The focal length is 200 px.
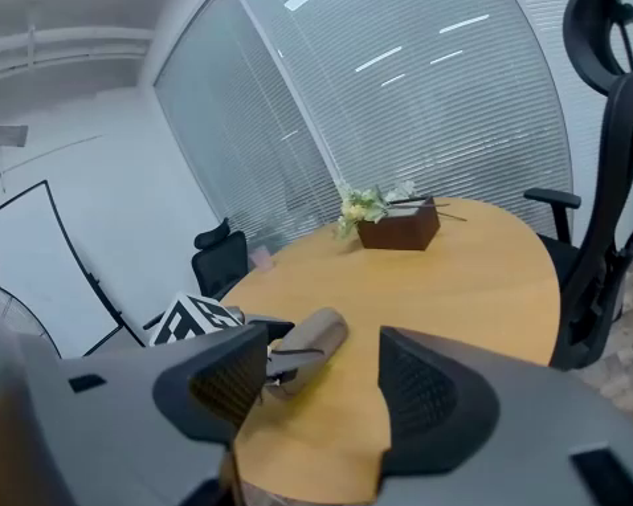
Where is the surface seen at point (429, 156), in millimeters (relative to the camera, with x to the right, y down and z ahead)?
(479, -395, 715)

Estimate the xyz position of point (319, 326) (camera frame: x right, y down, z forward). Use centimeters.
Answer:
(0.5, 11.1, 29.5)

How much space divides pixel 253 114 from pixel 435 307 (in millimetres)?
1198

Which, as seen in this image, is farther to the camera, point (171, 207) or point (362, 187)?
point (171, 207)

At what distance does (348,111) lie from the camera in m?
0.748

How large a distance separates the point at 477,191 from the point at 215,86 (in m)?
1.541

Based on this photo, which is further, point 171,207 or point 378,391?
point 171,207

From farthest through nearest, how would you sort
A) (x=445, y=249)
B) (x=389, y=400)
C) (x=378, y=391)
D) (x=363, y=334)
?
(x=445, y=249) > (x=363, y=334) > (x=378, y=391) > (x=389, y=400)

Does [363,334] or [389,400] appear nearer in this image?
[389,400]

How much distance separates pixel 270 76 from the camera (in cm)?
77.7

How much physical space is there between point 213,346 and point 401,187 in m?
0.693

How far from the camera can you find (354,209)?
0.542 m

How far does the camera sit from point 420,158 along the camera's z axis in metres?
0.736

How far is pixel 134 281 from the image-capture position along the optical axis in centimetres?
116.8

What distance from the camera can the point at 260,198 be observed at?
4.050ft

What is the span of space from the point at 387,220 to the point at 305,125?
0.709 m

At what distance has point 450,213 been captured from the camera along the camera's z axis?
532 millimetres

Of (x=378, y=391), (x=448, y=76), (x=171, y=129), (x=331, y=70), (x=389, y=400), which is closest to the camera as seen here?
(x=389, y=400)

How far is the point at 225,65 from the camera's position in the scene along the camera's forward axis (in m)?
0.808

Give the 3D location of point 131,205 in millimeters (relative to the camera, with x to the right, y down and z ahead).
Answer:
(-1378, -313, 1152)

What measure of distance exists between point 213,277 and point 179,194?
2.372 feet

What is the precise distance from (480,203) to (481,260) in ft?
0.960

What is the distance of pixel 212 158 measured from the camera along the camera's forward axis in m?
1.215
